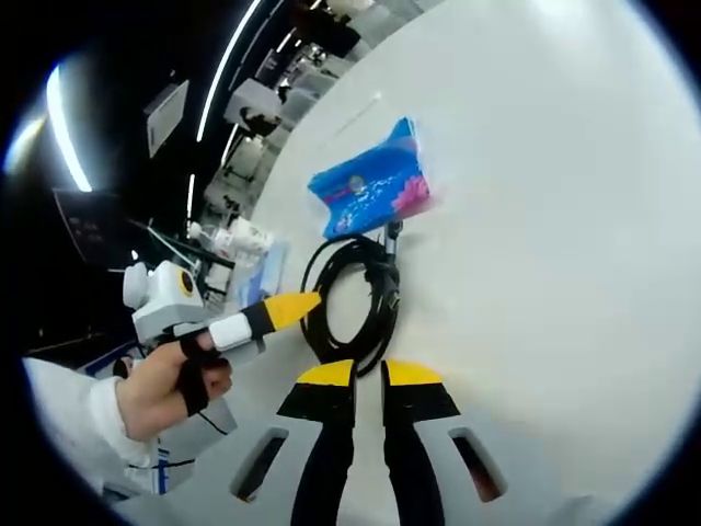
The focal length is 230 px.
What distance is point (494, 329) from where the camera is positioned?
94mm

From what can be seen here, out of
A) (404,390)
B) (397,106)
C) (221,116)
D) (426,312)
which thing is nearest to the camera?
(404,390)

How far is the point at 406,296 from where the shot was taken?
0.145 meters

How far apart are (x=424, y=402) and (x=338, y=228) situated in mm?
188

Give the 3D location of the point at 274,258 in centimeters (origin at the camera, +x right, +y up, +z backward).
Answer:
(-14.3, -0.2, -35.5)

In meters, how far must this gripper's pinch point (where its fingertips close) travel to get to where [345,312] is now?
0.064

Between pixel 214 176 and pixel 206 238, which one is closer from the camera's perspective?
pixel 206 238

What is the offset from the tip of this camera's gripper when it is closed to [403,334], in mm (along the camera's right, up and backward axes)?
(13, 7, -7)

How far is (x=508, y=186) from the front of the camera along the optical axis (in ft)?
0.366

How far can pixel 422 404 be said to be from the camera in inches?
2.71

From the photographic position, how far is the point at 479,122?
0.467 feet

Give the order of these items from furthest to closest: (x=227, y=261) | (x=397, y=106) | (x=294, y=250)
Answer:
1. (x=227, y=261)
2. (x=294, y=250)
3. (x=397, y=106)

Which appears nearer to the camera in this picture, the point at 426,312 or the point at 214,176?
the point at 426,312

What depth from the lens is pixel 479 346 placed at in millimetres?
97

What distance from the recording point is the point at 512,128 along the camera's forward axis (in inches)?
4.62

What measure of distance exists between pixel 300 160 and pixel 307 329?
1.577 ft

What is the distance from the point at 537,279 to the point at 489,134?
110 millimetres

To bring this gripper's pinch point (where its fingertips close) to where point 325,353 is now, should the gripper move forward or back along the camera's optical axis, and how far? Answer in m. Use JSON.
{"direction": "forward", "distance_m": 0.046}

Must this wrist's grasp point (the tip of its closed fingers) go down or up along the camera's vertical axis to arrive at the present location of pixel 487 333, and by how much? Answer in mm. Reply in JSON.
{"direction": "up", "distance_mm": 18}

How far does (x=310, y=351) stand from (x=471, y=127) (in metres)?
0.243

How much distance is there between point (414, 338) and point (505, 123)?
0.161m

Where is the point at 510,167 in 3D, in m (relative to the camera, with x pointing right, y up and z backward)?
(0.090, 0.055, -0.113)

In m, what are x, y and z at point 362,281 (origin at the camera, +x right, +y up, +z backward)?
(-0.001, -0.020, -0.185)

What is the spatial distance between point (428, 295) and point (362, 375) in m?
0.072

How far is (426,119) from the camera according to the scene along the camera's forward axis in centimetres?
19.6

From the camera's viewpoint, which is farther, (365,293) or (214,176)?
(214,176)

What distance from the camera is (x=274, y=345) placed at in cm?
27.4
